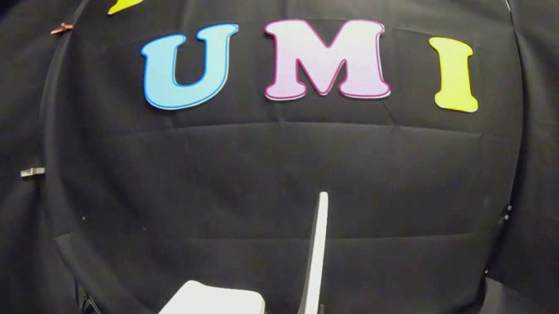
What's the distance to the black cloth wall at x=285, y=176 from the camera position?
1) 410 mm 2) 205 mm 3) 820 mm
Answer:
3
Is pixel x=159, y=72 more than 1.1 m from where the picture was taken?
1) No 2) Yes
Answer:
1
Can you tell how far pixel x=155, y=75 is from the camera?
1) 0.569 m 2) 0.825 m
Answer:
2
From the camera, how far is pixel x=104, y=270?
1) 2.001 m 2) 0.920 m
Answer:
2
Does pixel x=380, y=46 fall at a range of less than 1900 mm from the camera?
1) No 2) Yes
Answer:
2
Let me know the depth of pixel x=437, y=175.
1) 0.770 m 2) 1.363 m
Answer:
1
